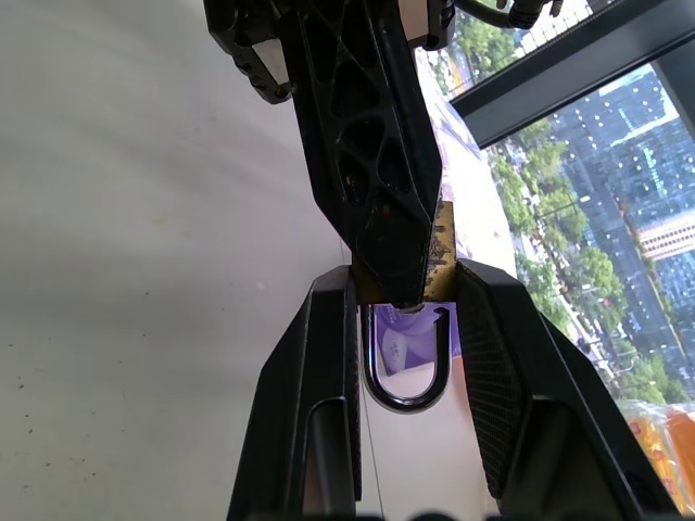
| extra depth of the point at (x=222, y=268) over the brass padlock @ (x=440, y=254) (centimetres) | 15 |
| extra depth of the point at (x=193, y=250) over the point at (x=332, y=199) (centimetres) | 14 |
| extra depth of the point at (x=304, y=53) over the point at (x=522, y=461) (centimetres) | 3 |
